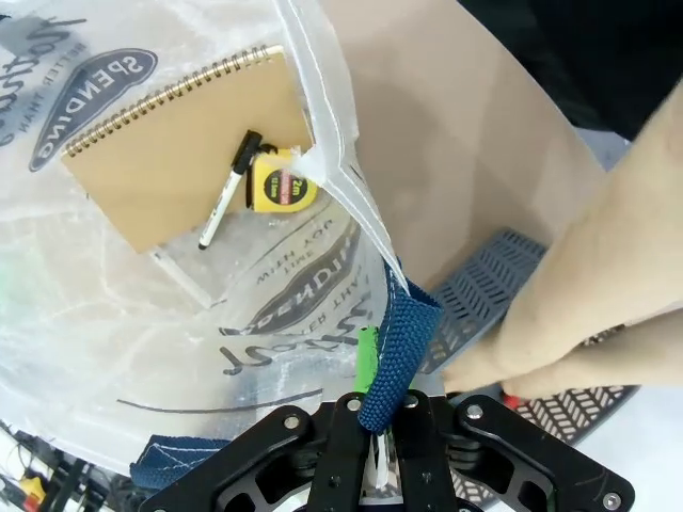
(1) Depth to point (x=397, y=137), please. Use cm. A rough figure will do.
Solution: approx. 35 centimeters
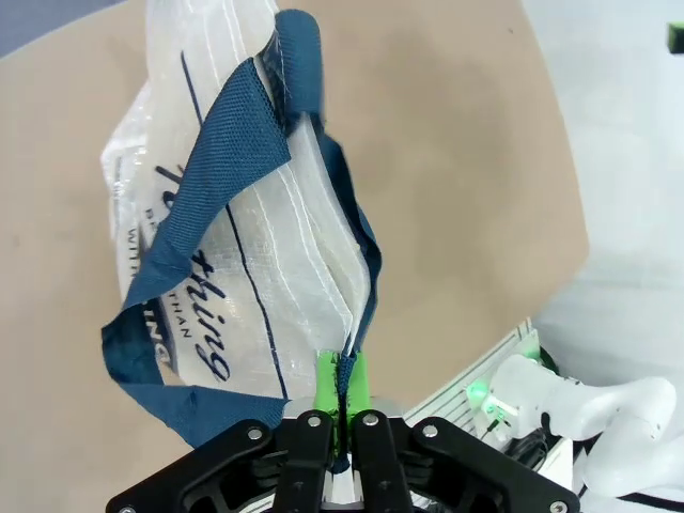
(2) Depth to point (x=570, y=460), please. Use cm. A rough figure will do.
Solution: approx. 92 centimeters
